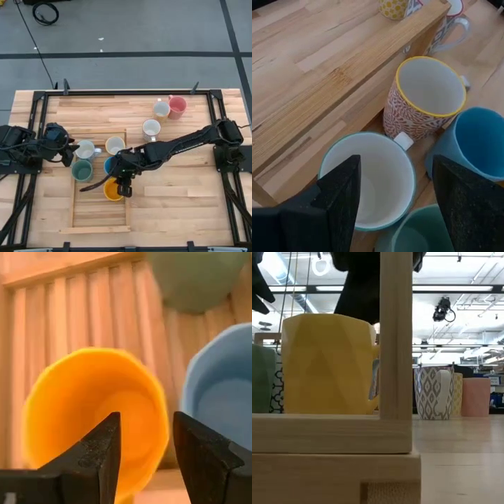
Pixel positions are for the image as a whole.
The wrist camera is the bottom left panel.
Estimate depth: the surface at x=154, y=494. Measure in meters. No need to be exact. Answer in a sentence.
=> The distance from the camera to the surface at x=154, y=494 is 0.20 m.
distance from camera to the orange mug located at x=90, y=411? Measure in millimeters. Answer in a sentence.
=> The orange mug located at x=90, y=411 appears at a camera distance of 200 mm.
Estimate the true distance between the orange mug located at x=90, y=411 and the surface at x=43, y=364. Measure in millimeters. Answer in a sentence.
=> The actual distance between the orange mug located at x=90, y=411 and the surface at x=43, y=364 is close to 94 mm.
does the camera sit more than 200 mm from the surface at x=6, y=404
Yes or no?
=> yes
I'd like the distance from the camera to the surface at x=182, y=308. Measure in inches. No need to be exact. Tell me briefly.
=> The surface at x=182, y=308 is at a depth of 9 in.
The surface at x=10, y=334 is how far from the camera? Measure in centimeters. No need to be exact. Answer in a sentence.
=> Looking through the camera, the surface at x=10, y=334 is about 28 cm away.
